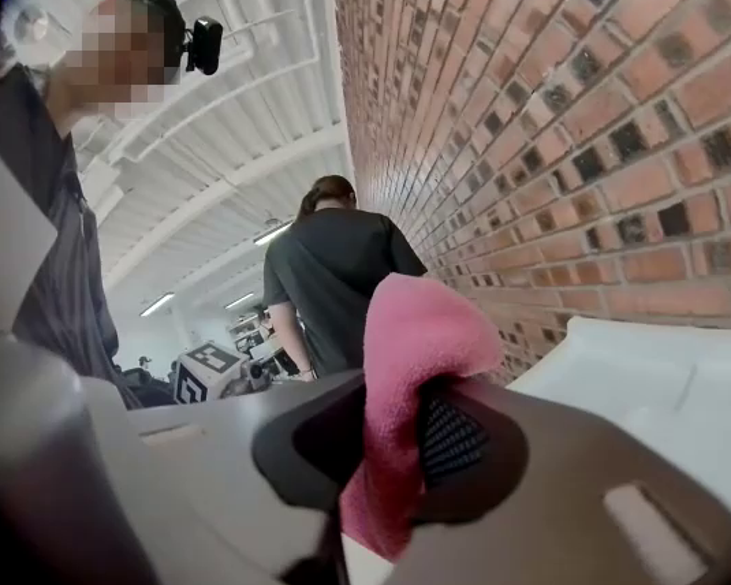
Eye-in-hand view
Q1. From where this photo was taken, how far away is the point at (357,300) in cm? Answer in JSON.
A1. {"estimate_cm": 63.1}

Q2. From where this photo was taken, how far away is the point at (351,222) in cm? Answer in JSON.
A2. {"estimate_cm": 63.9}

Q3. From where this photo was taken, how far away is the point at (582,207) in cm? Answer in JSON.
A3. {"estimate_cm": 22.0}

